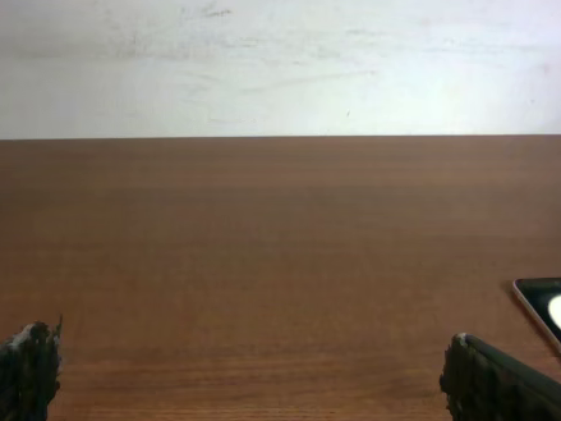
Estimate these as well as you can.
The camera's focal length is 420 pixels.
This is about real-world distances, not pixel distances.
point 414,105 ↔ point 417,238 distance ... 11 in
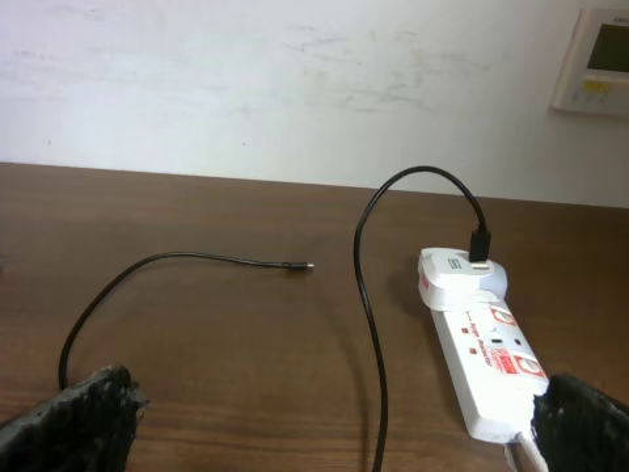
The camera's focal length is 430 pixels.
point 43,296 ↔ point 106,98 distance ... 12 in
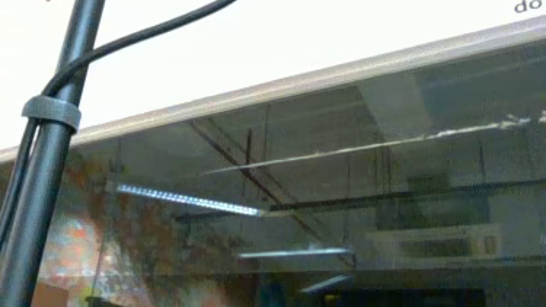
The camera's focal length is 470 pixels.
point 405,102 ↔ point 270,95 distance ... 42 in
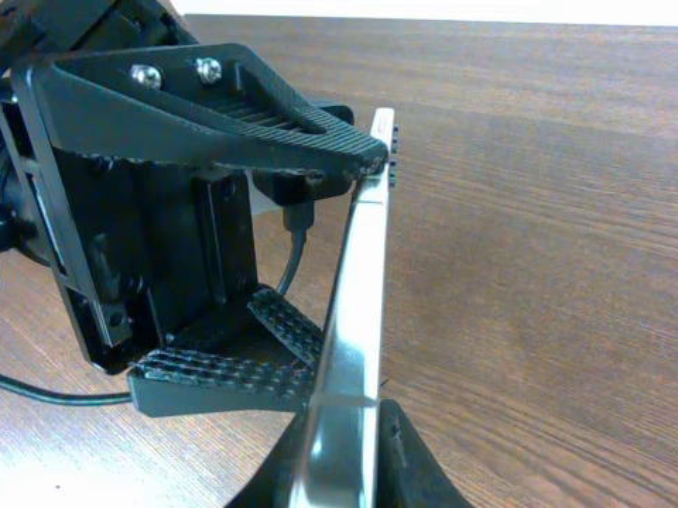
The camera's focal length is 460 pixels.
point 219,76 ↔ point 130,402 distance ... 12 in
